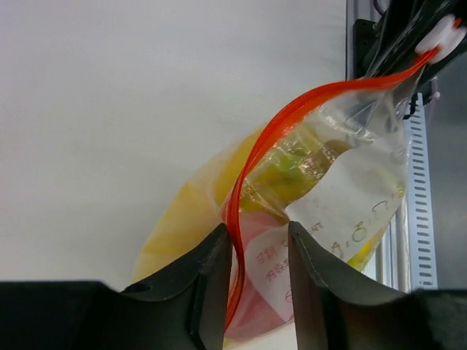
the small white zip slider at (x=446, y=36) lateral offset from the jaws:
74mm right
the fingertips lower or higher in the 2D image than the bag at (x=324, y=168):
Lower
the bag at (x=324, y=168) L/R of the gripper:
Right
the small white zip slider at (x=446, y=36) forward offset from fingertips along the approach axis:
45mm
